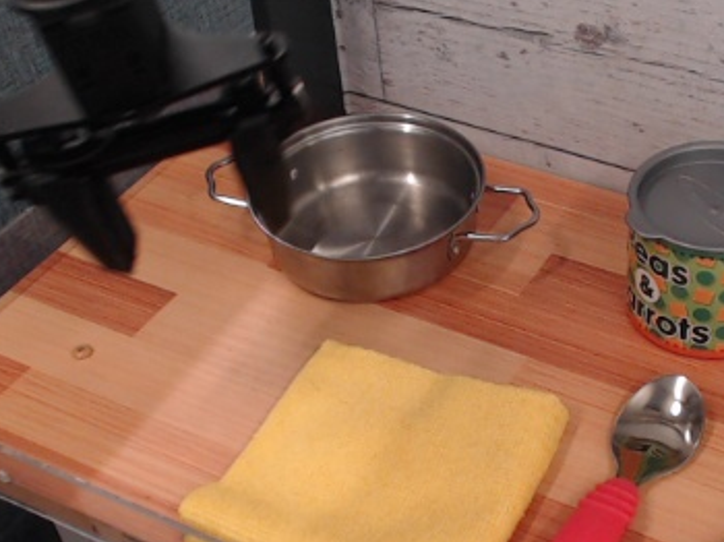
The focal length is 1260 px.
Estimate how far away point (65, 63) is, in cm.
37.3
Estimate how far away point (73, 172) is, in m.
0.403
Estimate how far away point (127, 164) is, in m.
0.413
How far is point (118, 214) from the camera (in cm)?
44.5
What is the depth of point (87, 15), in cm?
36.3
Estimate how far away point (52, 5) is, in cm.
34.9
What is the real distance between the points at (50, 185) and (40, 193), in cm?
0.5
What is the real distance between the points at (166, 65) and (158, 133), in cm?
2.4
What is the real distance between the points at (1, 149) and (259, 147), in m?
0.081
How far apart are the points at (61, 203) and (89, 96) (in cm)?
4.2
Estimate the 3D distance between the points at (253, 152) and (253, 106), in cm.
1.5
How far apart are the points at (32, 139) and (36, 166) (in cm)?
1.0
